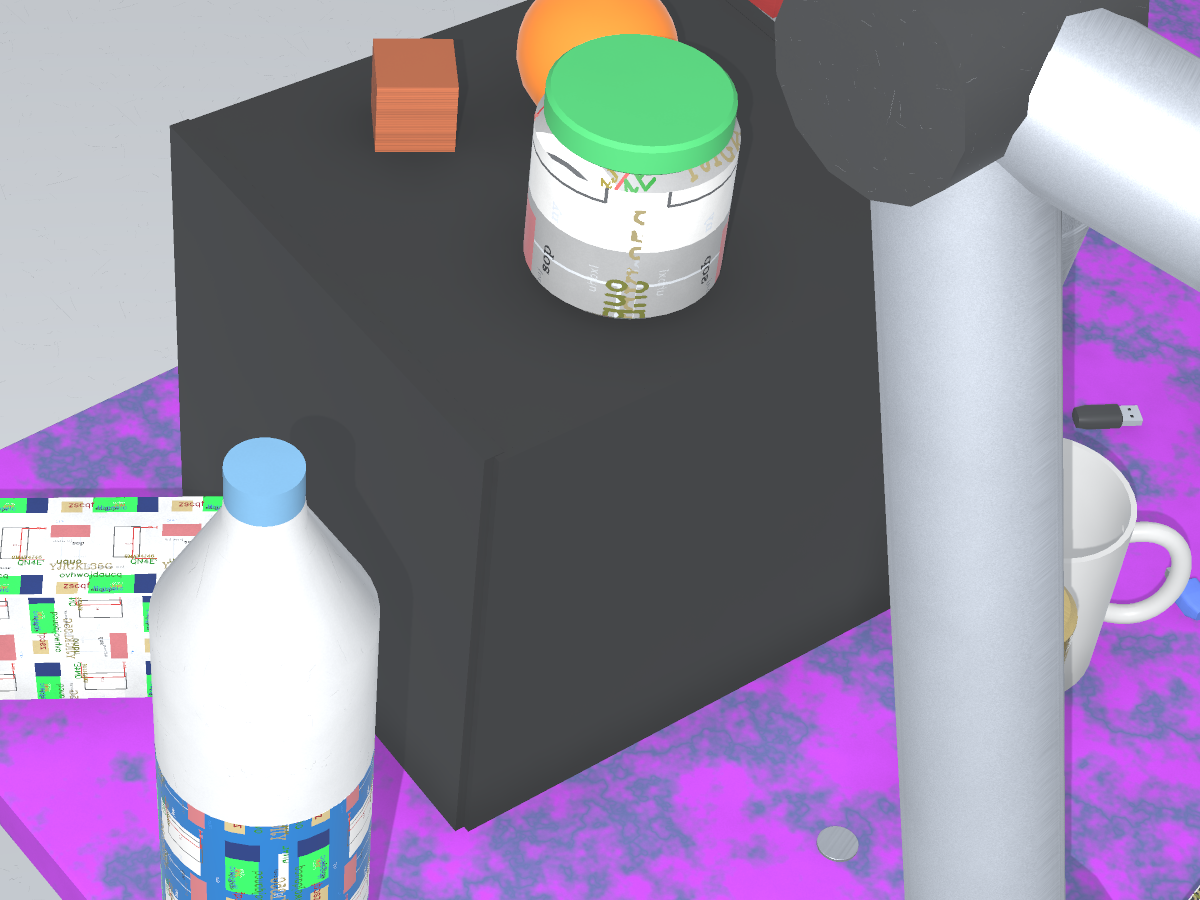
How far does the camera sit from the coin at pixel (837, 844) (centimetres)? No need to be exact. Reply in plain English.

Around 125 cm.

Please determine whether the cube at pixel (414, 95) is closer to the camera than the plug at pixel (1106, 416).

yes

Depth to the bottle at pixel (264, 696), please. Report lengths in centimetres. No need to be exact. Reply in plain English.

It's 99 cm away.

how about pixel (689, 133), is it farther than 200 cm from the camera

no

